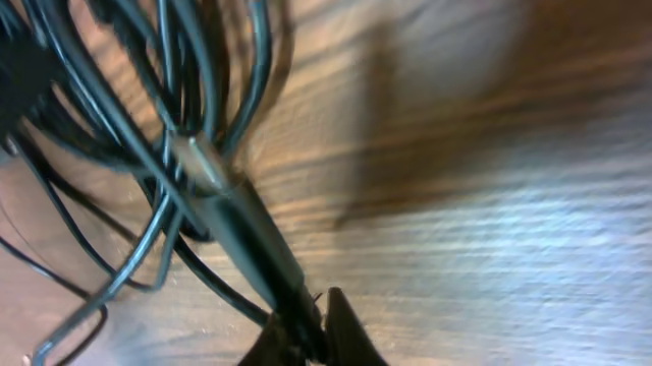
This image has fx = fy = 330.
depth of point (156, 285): 0.204 m
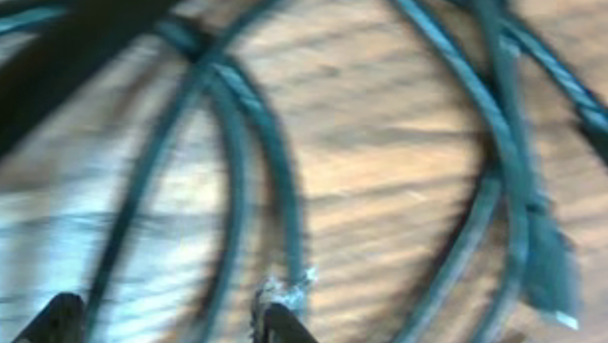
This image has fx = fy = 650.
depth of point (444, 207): 0.163 m
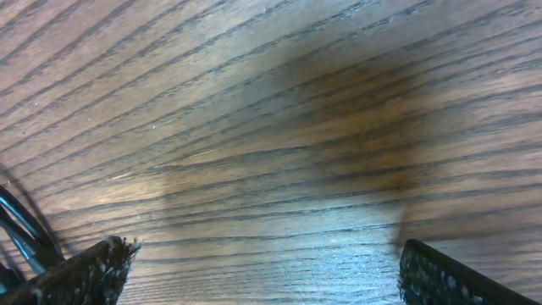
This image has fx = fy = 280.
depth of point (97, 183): 0.125 m
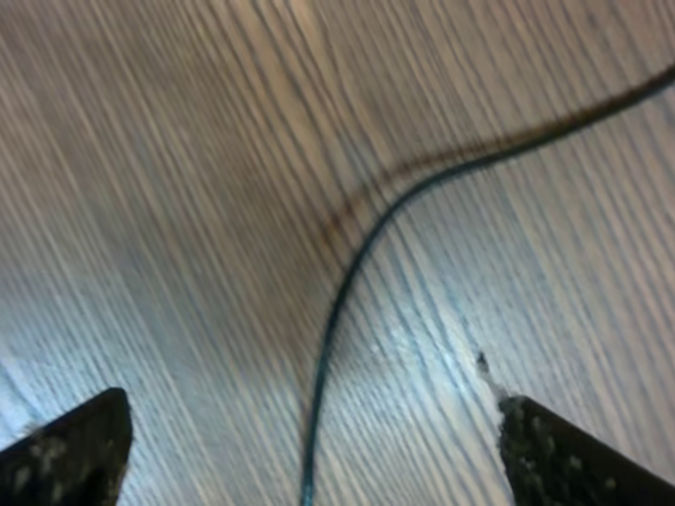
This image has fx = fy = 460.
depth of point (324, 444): 0.186 m
